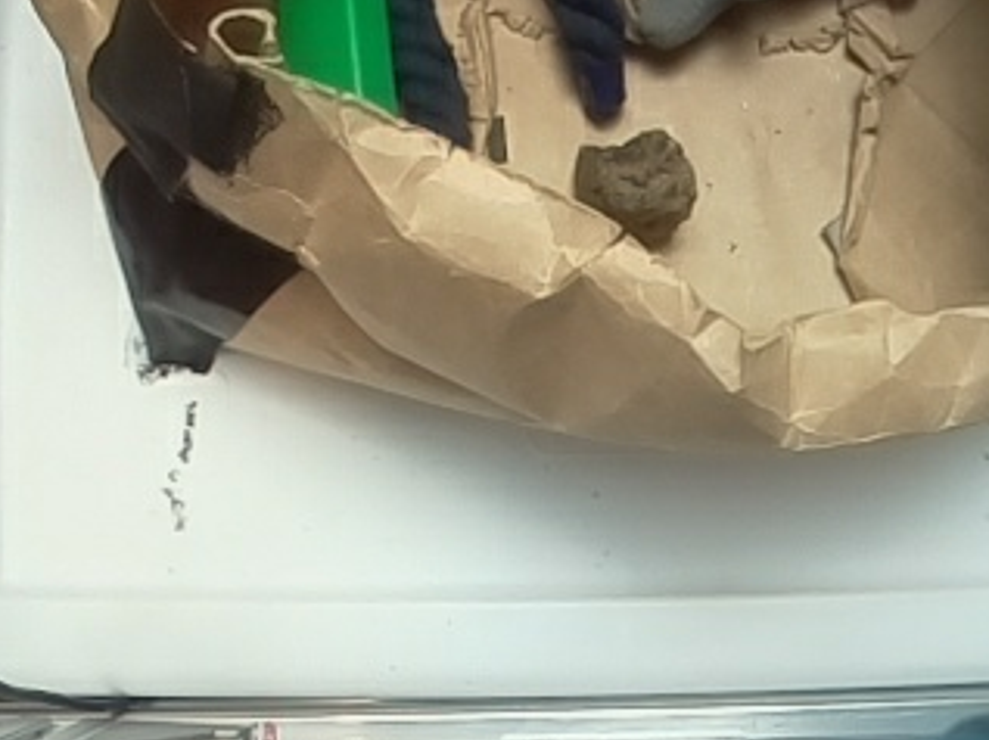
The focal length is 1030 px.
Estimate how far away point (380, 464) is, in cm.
28.6
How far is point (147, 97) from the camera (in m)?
0.180
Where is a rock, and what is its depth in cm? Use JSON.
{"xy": [636, 185], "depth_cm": 26.2}
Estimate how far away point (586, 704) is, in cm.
28.1
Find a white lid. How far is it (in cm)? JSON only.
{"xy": [604, 545], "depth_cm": 28.3}
